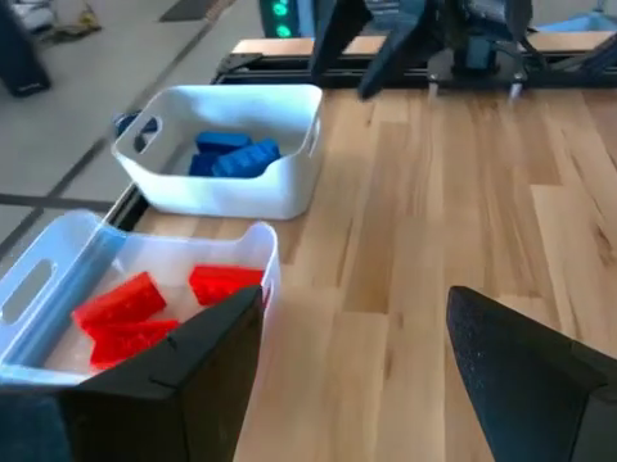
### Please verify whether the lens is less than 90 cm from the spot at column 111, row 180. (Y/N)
N

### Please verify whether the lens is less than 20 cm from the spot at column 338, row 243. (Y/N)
N

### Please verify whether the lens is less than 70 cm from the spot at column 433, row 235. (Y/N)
Y

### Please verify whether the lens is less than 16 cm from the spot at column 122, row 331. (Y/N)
N

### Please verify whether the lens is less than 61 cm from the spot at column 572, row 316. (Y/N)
Y

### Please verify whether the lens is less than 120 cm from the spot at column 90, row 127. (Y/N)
N

